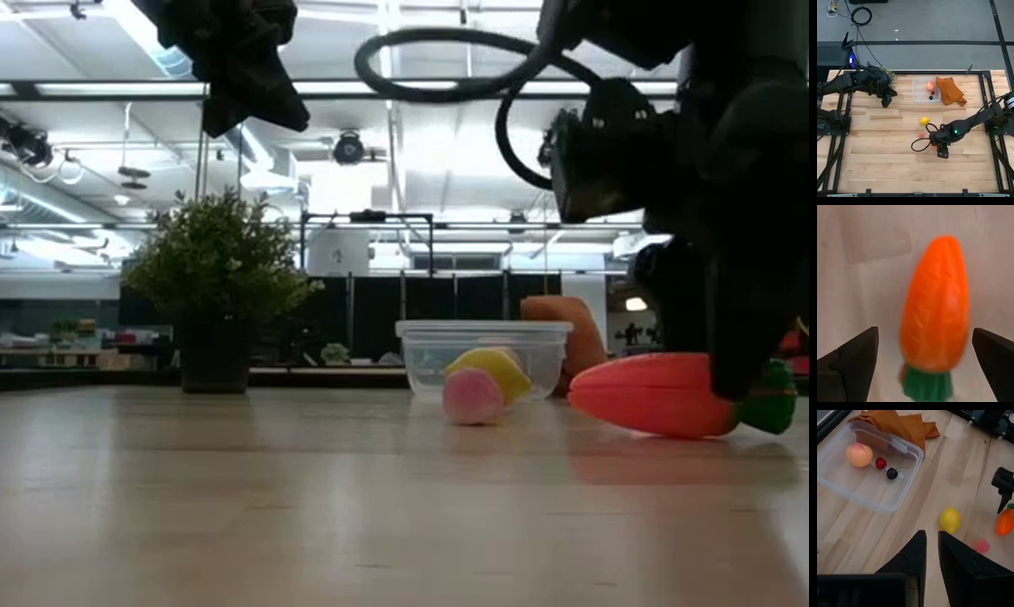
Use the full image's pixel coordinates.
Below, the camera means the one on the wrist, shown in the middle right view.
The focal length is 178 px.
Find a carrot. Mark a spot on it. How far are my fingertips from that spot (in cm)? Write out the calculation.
Where the fingertips would meet: at (923, 334), depth ≈ 10.9 cm
Carrot: at (935, 326), depth ≈ 9.1 cm
Forward = object depth - fingertip depth = 9.1 - 10.9 = -1.8 cm
Right of the fingertips ≈ 0.4 cm
Down from the fingertips ≈ -0.7 cm
Total distance = √(forward² + right² + down²) = √((-1.8)² + 0.4² + (-0.7)²) = 2.0 cm
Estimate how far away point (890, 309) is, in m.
0.131
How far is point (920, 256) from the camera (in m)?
0.122
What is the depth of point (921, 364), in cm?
9.6
